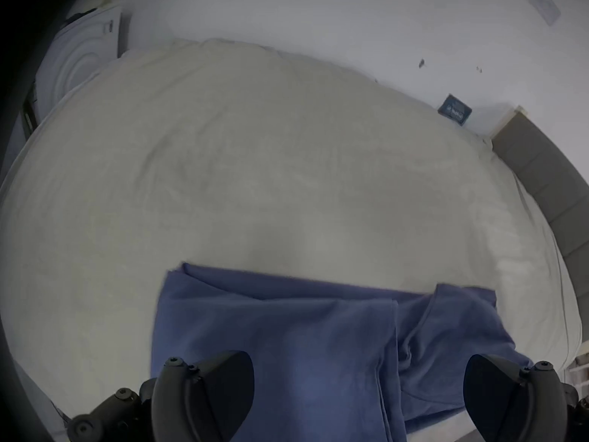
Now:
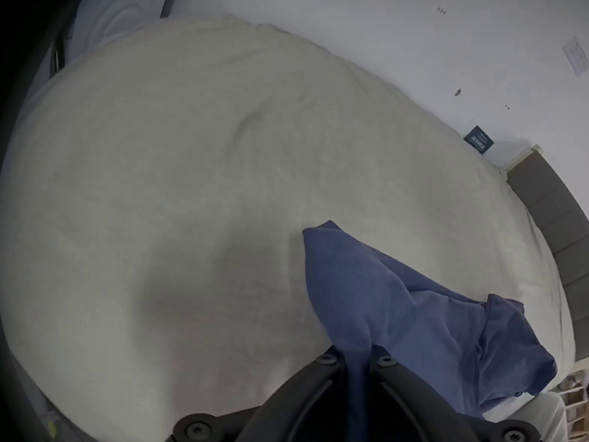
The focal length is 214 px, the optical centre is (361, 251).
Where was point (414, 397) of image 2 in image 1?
on the gripper
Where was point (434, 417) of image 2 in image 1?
on the gripper
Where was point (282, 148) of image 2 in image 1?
[182, 173]
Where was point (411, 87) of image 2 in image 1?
[370, 64]
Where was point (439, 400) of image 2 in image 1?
on the gripper
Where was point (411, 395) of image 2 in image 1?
on the gripper
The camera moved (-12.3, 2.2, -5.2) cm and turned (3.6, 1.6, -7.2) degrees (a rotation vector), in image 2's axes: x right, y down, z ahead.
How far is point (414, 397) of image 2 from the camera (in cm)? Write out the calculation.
Match in image 1: it moves with the camera, so can't triangulate
Depth ≈ 6.2 cm
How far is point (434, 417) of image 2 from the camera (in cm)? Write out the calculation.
Match in image 1: it moves with the camera, so can't triangulate
Depth ≈ 5.1 cm
